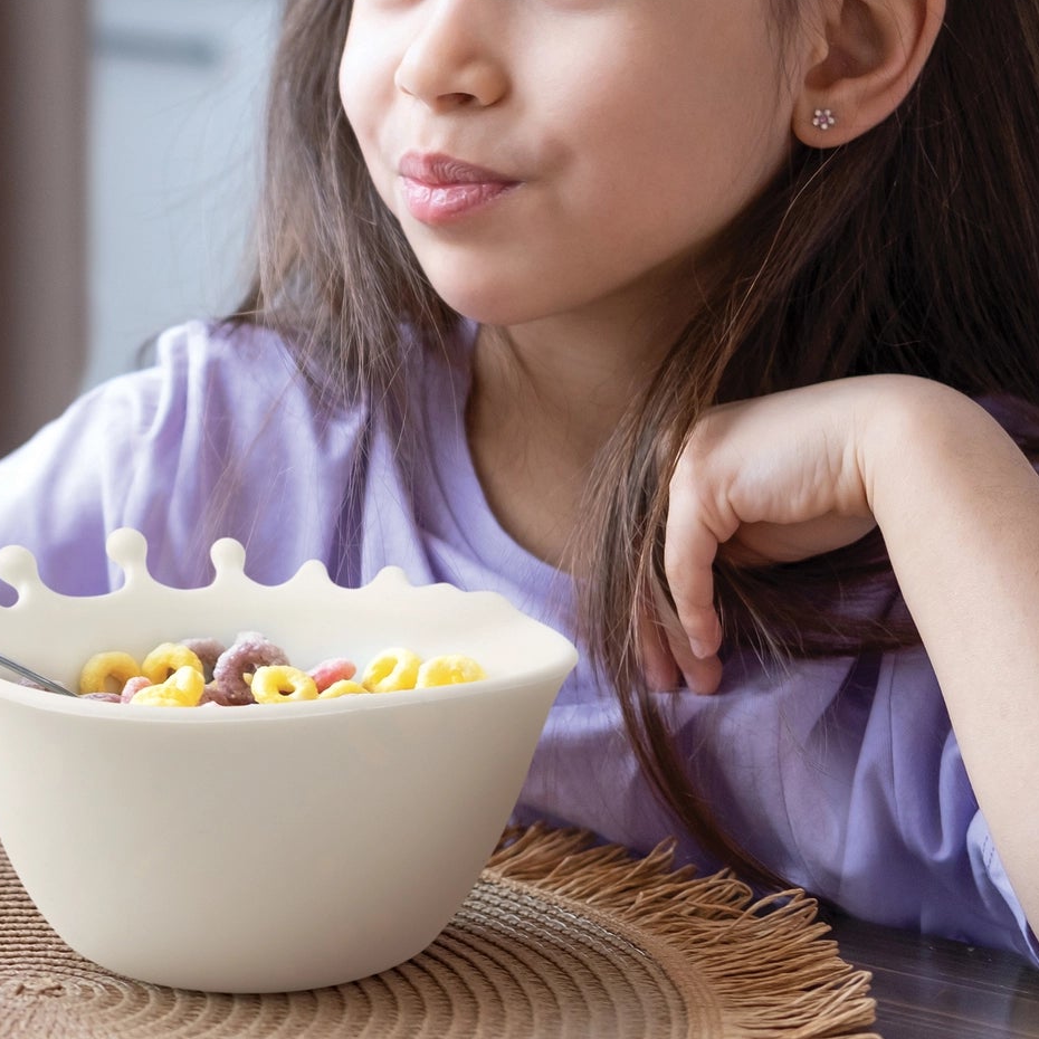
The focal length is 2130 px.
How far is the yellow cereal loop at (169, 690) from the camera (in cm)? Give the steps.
Edge pixels: (130, 697), (202, 697)
Actual span ≈ 2.5 cm
Span in the image = 202 - 130 = 72 px
Depth = focal length × actual span / span in the image = 2130 × 2.5 / 72 = 74.0 cm
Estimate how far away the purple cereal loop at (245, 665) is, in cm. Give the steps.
Edge pixels: (270, 640), (216, 700)
Actual span ≈ 3.0 cm
Span in the image = √((270 - 216)² + (700 - 640)²) = 81 px
Depth = focal length × actual span / span in the image = 2130 × 3.0 / 81 = 78.9 cm
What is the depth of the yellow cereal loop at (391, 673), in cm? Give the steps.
Edge pixels: (364, 671), (420, 671)
Actual span ≈ 2.0 cm
Span in the image = 420 - 364 = 56 px
Depth = focal length × actual span / span in the image = 2130 × 2.0 / 56 = 76.1 cm
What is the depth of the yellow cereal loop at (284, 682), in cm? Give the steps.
Edge pixels: (250, 690), (317, 684)
Actual span ≈ 2.4 cm
Span in the image = √((317 - 250)² + (690 - 684)²) = 67 px
Depth = focal length × actual span / span in the image = 2130 × 2.4 / 67 = 76.3 cm
